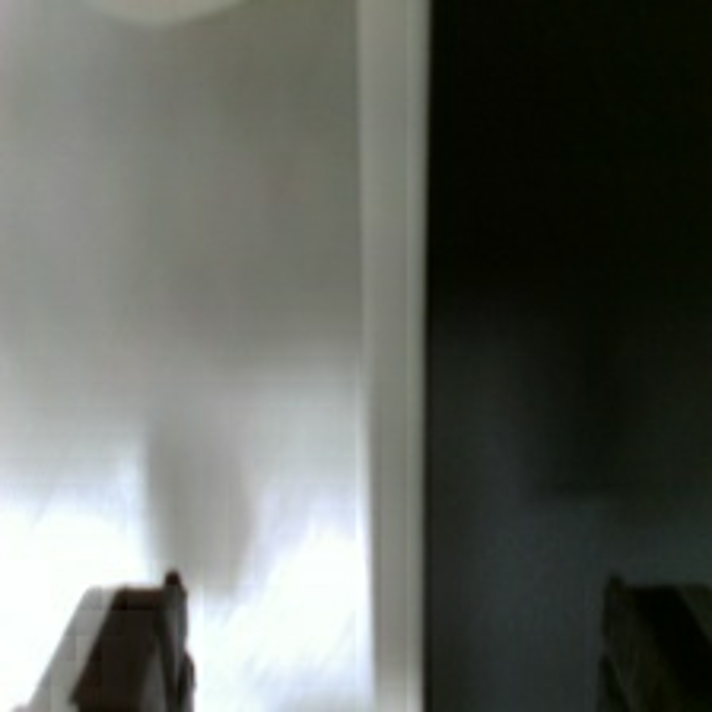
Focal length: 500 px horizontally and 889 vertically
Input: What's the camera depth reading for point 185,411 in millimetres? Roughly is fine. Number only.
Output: 93
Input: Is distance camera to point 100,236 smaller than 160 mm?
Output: yes
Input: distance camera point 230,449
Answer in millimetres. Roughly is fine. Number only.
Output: 95
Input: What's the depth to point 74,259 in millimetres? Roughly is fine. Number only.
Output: 86
